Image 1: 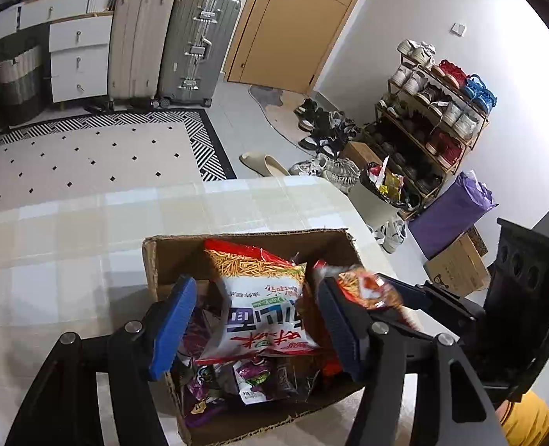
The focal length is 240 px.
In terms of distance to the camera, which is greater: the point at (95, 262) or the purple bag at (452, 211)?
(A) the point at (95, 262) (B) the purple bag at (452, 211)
B

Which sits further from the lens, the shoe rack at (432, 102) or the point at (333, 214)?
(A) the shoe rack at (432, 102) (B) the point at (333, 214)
A

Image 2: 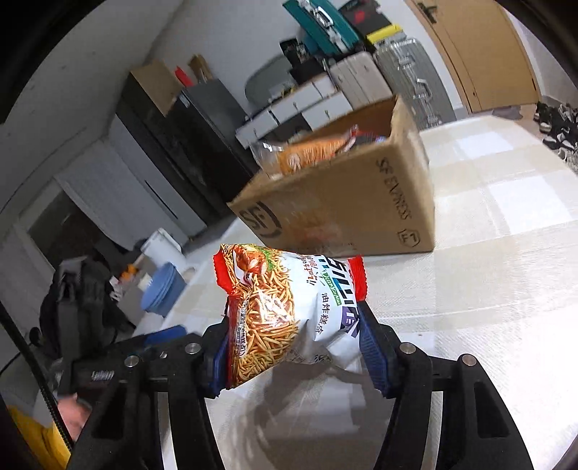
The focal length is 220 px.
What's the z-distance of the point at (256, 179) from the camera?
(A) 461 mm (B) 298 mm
B

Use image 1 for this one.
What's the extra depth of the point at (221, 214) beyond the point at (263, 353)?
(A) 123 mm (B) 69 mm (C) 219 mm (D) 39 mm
C

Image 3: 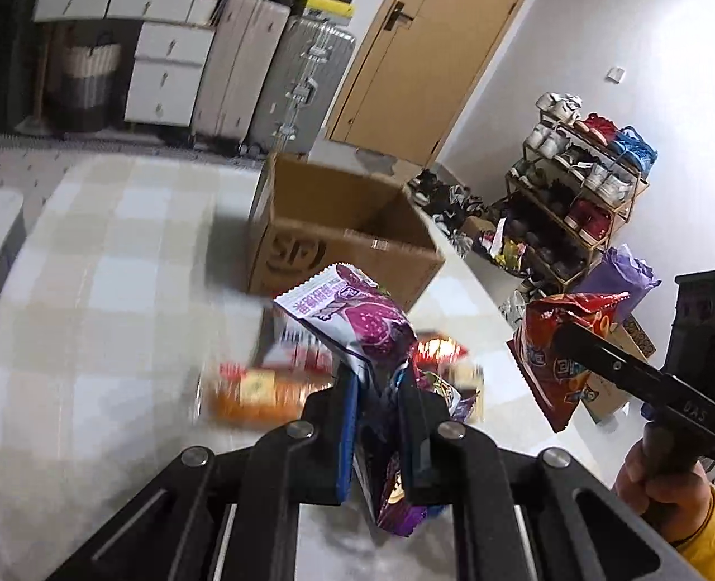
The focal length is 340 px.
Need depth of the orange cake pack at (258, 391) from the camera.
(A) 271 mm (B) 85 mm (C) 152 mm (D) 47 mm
A

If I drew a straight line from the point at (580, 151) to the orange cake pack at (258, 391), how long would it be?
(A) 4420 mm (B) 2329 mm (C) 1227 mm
B

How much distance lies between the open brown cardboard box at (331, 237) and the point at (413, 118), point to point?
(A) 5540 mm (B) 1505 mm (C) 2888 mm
C

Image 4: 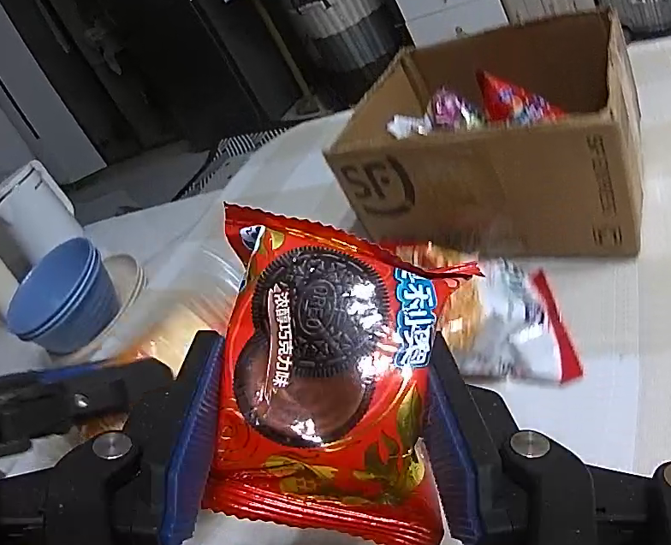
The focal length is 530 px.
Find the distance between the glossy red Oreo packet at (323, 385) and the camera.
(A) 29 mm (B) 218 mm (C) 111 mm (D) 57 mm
C

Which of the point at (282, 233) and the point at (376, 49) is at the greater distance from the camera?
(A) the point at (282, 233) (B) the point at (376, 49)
B

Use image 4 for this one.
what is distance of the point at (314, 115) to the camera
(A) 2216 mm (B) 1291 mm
A

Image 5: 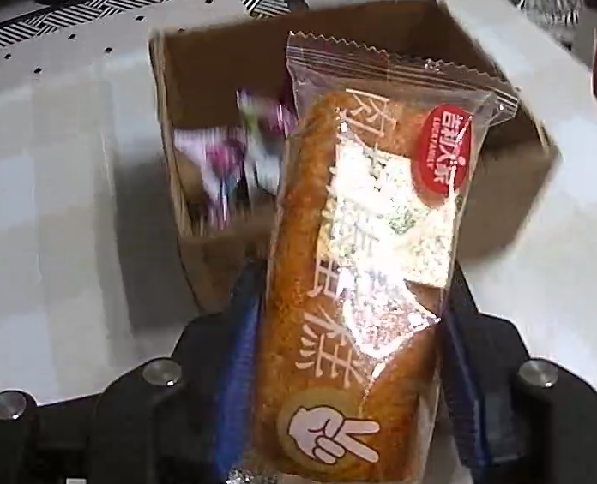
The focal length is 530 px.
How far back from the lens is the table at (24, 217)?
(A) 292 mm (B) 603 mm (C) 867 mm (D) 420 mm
D

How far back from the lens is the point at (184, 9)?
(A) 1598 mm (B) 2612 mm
A

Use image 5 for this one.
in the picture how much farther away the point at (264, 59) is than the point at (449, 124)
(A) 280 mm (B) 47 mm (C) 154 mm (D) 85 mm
A

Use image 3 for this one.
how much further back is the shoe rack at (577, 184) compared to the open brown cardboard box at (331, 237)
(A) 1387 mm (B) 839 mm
A

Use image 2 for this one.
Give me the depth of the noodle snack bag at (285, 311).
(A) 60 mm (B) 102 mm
B

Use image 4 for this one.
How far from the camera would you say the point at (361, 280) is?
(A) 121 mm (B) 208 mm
A

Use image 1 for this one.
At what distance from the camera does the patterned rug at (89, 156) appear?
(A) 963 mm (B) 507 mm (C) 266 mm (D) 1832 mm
A

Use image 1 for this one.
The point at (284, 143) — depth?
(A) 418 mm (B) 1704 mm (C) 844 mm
B

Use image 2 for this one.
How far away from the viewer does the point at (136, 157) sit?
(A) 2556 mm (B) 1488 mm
A

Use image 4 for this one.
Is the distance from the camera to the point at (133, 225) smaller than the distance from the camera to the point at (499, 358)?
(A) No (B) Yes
A

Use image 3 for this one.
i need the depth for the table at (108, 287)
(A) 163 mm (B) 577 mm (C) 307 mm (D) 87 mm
C

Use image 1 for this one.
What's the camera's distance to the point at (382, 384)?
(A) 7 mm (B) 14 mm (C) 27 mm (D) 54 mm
D

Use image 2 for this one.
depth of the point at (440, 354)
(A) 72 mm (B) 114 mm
B

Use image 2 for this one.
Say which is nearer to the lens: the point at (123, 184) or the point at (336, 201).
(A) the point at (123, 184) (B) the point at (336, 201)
B

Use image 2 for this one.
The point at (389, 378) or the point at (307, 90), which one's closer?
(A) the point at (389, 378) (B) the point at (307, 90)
A

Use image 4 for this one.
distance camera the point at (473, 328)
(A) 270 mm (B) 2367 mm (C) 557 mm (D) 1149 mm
A

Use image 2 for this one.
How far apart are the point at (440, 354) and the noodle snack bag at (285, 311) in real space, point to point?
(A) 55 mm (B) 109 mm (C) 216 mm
B

